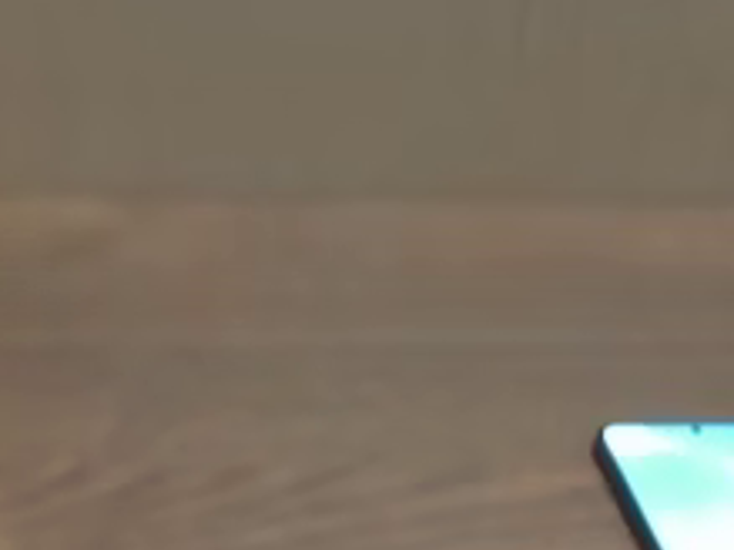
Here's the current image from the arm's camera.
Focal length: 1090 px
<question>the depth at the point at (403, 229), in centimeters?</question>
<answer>approx. 59.1 cm</answer>
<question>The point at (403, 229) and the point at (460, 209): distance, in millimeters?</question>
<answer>approx. 43 mm</answer>
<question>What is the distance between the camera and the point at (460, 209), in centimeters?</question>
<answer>approx. 61.8 cm</answer>
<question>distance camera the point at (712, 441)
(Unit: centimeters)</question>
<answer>approx. 42.3 cm</answer>
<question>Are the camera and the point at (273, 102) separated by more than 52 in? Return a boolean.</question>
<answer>false</answer>
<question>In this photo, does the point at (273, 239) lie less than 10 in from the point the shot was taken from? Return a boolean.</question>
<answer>false</answer>
